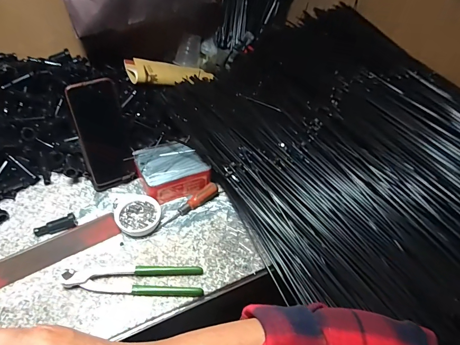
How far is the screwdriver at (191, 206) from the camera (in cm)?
53.2
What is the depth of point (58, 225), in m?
0.505
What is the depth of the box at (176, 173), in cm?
57.0
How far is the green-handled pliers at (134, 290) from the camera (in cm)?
45.3
